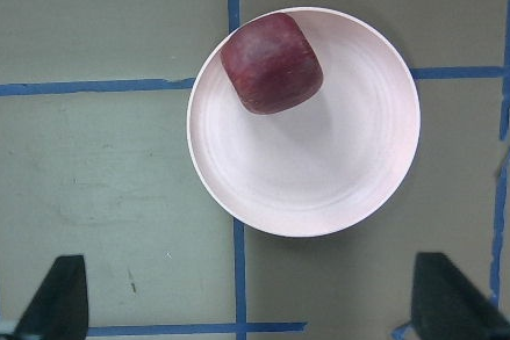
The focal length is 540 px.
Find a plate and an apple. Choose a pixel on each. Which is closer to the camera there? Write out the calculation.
Plate: at (316, 175), depth: about 48.6 cm
Apple: at (270, 63), depth: about 39.8 cm
Depths: 39.8 < 48.6
Answer: apple
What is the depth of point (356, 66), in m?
0.468
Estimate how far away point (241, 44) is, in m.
0.411
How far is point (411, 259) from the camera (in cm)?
50.8
